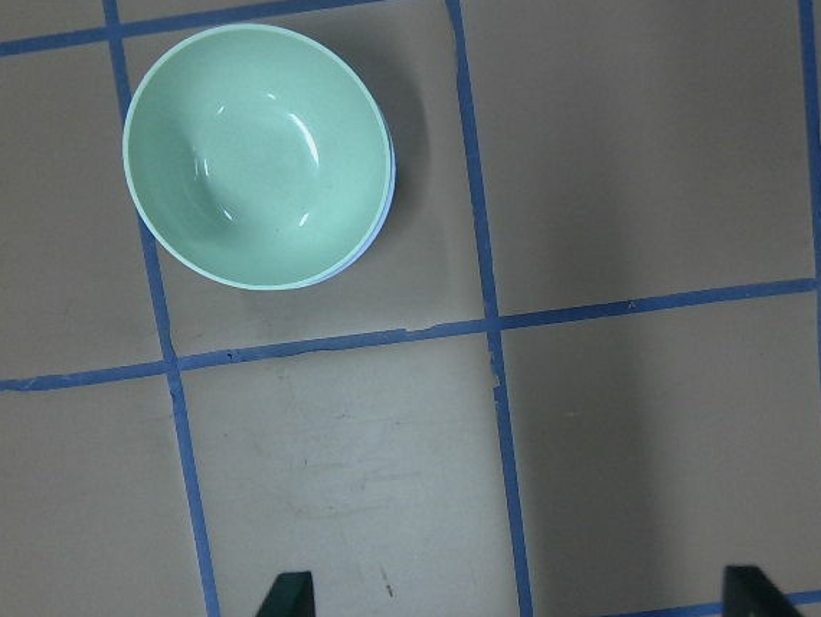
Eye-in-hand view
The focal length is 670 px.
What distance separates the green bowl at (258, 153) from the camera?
Around 46.6 cm.

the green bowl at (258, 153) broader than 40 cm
No.

